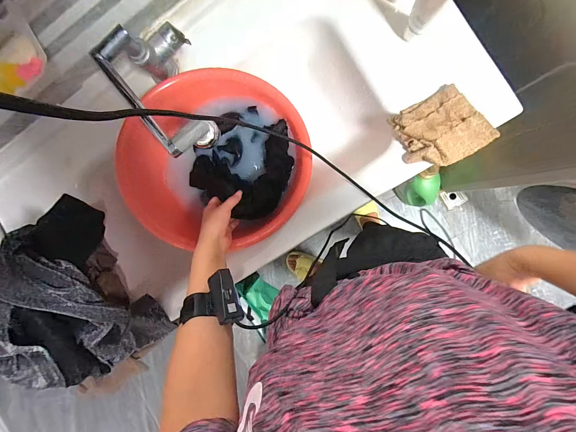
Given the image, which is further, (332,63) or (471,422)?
(332,63)

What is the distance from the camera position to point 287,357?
28.0 cm

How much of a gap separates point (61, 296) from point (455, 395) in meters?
0.558

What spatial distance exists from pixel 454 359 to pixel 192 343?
29.0 cm

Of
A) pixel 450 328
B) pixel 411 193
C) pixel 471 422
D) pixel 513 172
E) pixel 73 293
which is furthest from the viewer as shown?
pixel 411 193

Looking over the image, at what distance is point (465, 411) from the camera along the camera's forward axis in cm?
16.0

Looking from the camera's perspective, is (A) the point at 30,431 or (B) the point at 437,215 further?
(B) the point at 437,215

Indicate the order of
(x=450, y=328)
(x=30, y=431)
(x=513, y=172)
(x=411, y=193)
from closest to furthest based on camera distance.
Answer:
1. (x=450, y=328)
2. (x=30, y=431)
3. (x=513, y=172)
4. (x=411, y=193)

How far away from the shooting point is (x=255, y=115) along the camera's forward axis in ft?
1.991

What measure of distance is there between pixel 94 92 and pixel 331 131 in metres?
0.526

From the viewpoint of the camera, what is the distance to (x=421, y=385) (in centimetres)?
18.7

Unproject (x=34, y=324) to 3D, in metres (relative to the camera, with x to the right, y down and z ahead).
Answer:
(-0.409, 0.175, 0.453)

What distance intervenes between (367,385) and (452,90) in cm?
47.6

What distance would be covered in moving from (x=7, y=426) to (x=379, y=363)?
0.871 meters

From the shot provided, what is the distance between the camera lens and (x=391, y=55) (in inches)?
19.78

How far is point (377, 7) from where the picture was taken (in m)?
0.500

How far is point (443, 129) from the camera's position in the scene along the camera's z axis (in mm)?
468

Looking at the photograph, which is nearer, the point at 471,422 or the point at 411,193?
the point at 471,422

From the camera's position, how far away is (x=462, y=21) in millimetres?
467

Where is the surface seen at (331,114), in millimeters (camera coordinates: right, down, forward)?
(100, -230, 639)

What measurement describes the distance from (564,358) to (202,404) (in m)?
0.322

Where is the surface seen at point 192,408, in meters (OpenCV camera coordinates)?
(-0.103, 0.207, 0.302)

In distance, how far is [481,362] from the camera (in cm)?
18.0
